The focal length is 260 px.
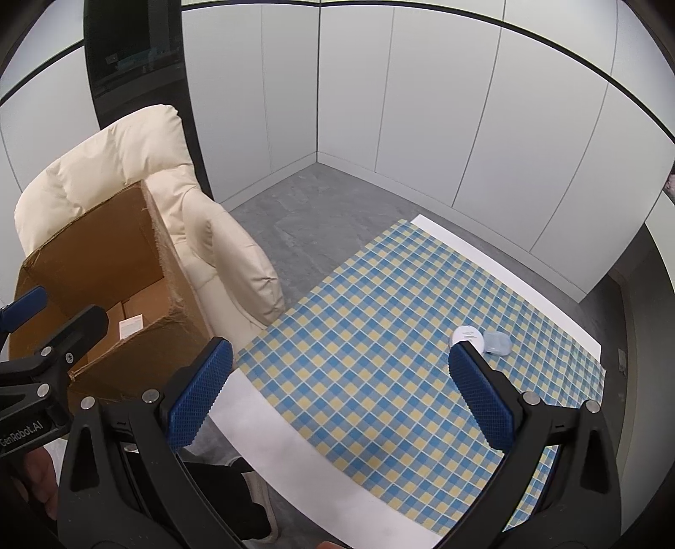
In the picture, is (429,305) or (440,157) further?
(440,157)

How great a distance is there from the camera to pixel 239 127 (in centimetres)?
100.6

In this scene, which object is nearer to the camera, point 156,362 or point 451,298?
point 156,362

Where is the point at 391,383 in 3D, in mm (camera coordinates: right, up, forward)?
(69, -154, 313)

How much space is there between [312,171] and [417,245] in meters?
1.209

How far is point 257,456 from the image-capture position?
0.240 metres

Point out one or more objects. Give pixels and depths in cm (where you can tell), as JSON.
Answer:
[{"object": "tabletop", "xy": [380, 338], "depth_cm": 35.5}, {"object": "white round disc", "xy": [466, 336]}, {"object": "pale blue case", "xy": [498, 342], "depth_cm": 33.4}]

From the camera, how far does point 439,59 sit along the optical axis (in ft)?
2.497

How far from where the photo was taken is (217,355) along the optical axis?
0.299ft

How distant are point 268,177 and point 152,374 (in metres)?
1.306

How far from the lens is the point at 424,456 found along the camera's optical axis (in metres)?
0.245

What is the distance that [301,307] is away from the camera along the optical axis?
1.257ft

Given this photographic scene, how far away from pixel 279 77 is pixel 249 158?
17.25 inches

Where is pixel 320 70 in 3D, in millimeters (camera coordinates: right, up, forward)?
(-99, 1068, 1124)

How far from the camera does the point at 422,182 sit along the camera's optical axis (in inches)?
48.41

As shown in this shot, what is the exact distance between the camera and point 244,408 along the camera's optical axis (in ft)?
0.918

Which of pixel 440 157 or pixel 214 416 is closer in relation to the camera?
pixel 214 416

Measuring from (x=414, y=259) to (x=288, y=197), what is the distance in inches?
40.33
